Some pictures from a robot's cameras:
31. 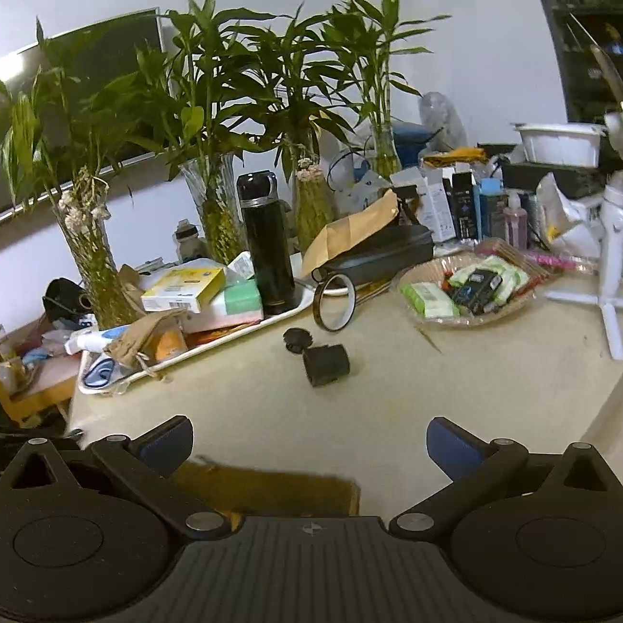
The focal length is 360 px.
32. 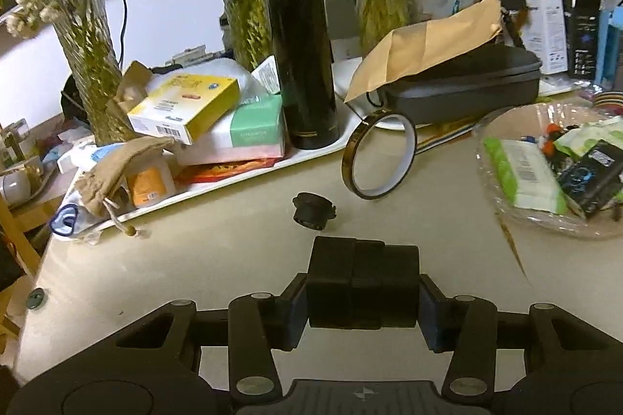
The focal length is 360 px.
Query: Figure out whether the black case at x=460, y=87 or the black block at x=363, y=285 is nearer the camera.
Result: The black block sits closer.
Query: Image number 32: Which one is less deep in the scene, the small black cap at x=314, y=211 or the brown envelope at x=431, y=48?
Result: Looks like the small black cap.
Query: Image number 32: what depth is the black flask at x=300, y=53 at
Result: Estimated at 0.371 m.
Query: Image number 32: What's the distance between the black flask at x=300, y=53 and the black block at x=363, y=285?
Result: ~0.328 m
